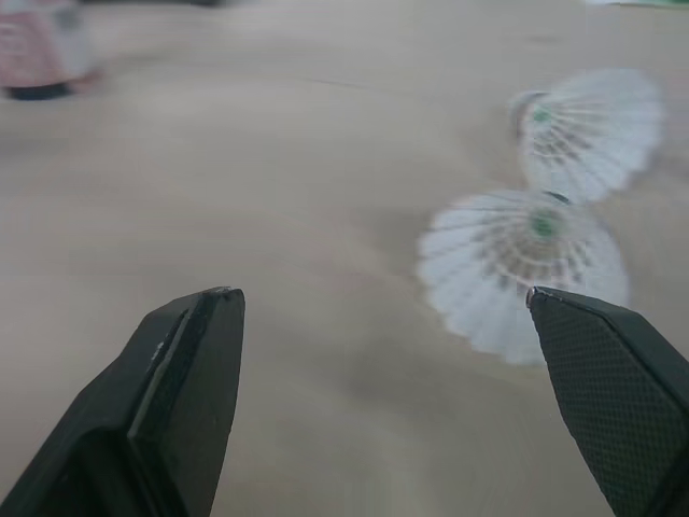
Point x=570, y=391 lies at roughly 3.4 inches from the camera.
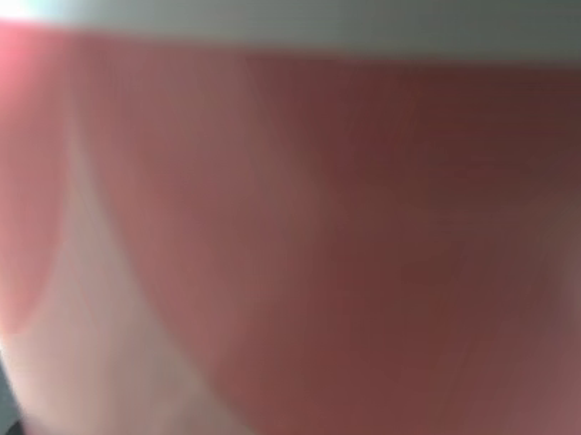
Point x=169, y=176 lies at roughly 1.7 inches from the camera.
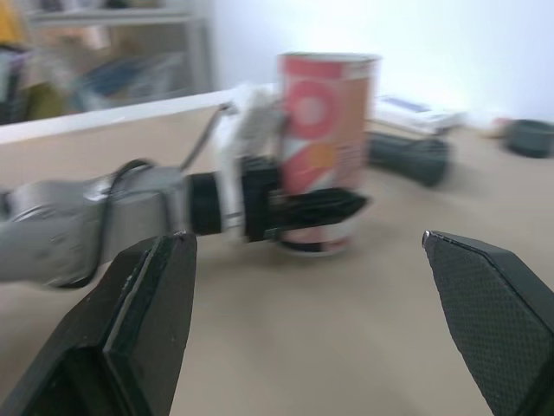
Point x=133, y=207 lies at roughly 8.8 inches from the camera.
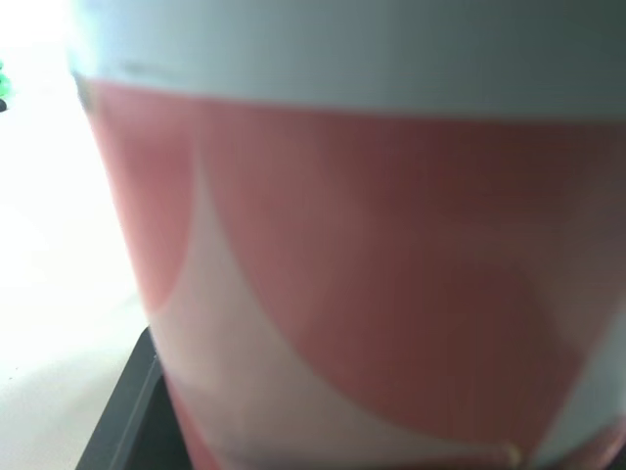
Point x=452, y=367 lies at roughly 2.6 inches from the camera.
